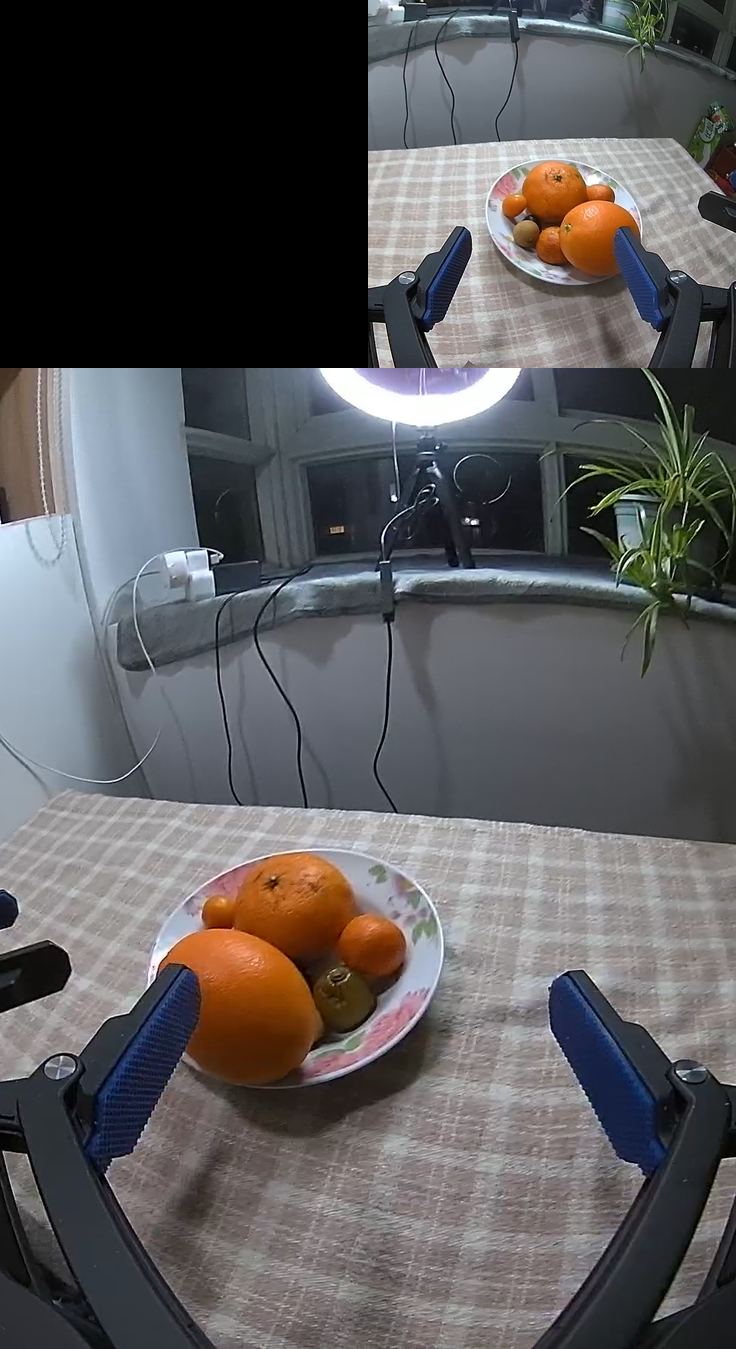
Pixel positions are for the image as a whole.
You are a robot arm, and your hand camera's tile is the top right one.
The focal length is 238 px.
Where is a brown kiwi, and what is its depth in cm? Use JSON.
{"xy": [526, 233], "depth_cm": 22.1}
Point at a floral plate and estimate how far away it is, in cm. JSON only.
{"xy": [496, 219], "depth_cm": 24.0}
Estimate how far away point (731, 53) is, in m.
1.37
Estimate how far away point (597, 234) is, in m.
0.17
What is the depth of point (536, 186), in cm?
25.1
